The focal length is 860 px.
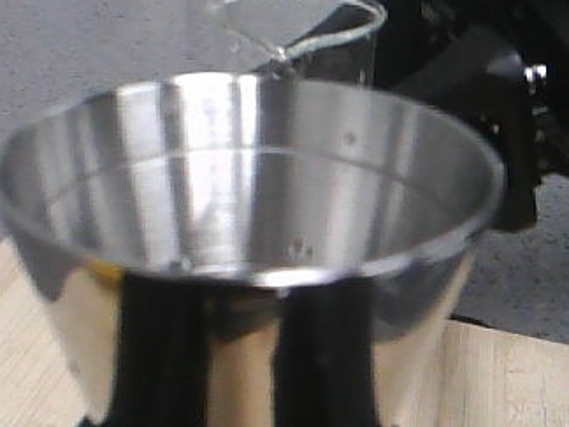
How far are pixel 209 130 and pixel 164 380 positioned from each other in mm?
40

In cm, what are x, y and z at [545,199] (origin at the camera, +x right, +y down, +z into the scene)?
(13.6, -0.8, 46.2)

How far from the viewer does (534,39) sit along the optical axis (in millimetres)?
228

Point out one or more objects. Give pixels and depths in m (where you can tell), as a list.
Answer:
- beaker (299,28)
- steel jigger (246,187): 0.106 m

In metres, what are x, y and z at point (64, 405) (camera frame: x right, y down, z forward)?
(-0.069, 0.060, 0.270)

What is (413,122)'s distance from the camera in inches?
3.82

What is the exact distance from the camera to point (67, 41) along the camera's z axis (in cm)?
60.4

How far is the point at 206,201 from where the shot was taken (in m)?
0.105

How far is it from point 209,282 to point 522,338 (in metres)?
0.282

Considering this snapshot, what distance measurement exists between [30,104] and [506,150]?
13.92 inches

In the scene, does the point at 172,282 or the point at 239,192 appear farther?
the point at 239,192

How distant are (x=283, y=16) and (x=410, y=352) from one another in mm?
186

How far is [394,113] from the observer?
0.099 meters

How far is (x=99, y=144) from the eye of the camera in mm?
94

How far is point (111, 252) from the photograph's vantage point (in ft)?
0.320

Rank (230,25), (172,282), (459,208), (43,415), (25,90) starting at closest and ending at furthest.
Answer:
(172,282), (459,208), (230,25), (43,415), (25,90)

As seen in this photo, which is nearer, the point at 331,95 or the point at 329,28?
the point at 331,95

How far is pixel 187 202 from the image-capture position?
0.104 m
